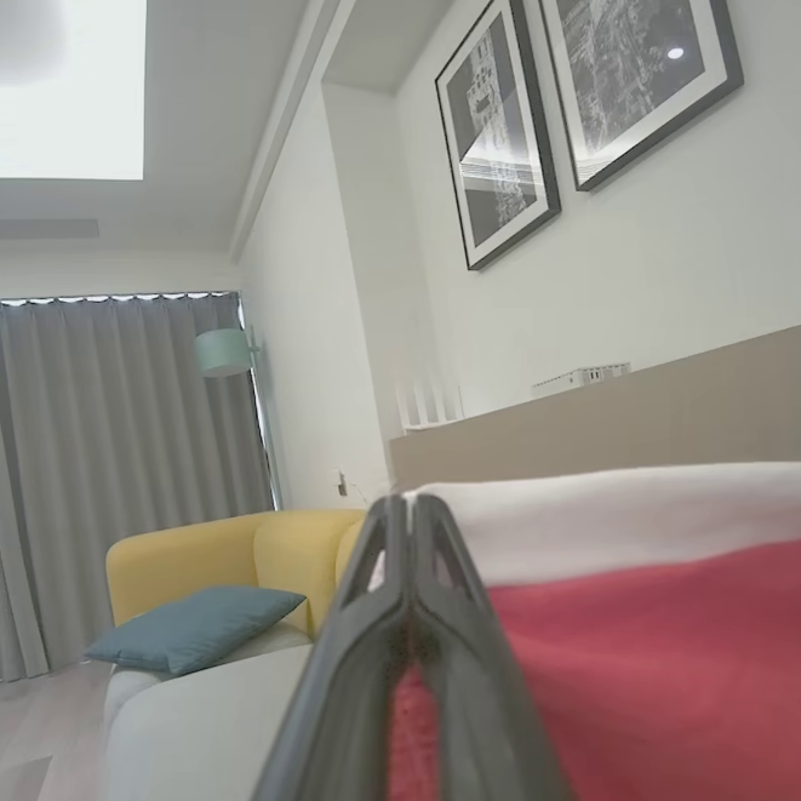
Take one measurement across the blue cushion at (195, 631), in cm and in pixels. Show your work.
Real size ≈ 53.2 cm
Opposite edges: (114, 664), (294, 592)
Size in the image = √((294 - 114)² + (664 - 592)²) = 194 px
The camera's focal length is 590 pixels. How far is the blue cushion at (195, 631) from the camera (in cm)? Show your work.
Distance from the camera = focal length · real size / size in the image = 590 · 53.2 / 194 = 161.8 cm
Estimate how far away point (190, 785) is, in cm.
88.4
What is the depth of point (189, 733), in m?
1.085
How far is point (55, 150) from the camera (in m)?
2.549
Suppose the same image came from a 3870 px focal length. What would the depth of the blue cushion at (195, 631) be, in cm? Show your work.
Distance from the camera = focal length · real size / size in the image = 3870 · 53.2 / 194 = 1061.3 cm
